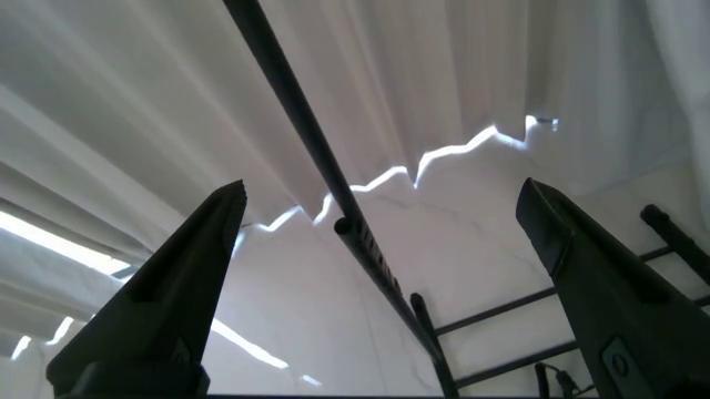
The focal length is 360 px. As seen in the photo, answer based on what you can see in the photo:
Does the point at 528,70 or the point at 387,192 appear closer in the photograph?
the point at 528,70

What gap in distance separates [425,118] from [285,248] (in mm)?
703

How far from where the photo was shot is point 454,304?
106.5 cm

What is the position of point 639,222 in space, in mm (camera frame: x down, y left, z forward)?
(60, -830, 1021)

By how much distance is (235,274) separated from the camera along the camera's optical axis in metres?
1.369

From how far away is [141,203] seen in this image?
1.165 m

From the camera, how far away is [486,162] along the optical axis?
1.301m

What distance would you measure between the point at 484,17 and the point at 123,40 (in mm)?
932

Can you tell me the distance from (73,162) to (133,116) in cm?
23.1

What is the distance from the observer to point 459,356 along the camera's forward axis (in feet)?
3.211

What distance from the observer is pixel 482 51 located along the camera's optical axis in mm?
1089

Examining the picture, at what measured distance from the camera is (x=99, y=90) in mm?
900

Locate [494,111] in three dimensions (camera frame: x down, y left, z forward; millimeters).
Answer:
(-321, -509, 1275)

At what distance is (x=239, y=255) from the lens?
140.8 cm

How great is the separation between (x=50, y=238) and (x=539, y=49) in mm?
1714

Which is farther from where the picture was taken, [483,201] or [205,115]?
[483,201]

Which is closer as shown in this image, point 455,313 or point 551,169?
point 455,313

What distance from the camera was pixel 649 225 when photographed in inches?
39.51

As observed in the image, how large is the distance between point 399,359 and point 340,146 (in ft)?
2.298

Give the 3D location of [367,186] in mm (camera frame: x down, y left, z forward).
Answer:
(-57, -64, 1411)

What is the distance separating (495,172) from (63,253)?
5.144 ft
